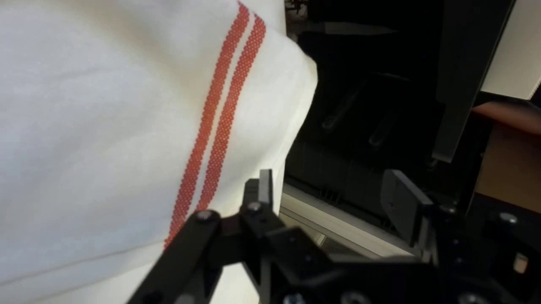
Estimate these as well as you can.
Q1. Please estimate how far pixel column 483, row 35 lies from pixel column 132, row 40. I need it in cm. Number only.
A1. 20.4

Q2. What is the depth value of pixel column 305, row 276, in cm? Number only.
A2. 8.1

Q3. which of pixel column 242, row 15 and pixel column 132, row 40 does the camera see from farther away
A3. pixel column 242, row 15

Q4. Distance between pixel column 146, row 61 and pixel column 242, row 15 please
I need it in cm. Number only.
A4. 6.0

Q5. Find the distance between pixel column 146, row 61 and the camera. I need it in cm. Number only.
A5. 13.5

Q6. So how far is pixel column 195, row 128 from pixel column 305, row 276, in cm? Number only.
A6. 11.2

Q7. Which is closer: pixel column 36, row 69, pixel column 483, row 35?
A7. pixel column 36, row 69

